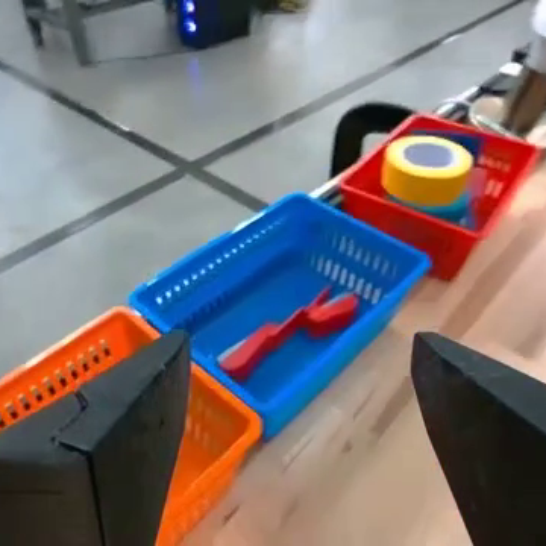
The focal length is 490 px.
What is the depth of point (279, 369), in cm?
31.2
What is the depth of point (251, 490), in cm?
25.7
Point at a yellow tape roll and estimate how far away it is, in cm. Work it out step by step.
Position in the image: (426, 169)
Edges: (382, 171), (469, 171)
Apparent size = 469 - 382 = 87 px
Real size: about 5.9 cm
Depth = focal length * real size / apparent size = 490 * 5.9 / 87 = 33.2 cm
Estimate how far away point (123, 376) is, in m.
0.08
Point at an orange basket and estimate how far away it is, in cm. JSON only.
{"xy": [220, 434], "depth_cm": 24.7}
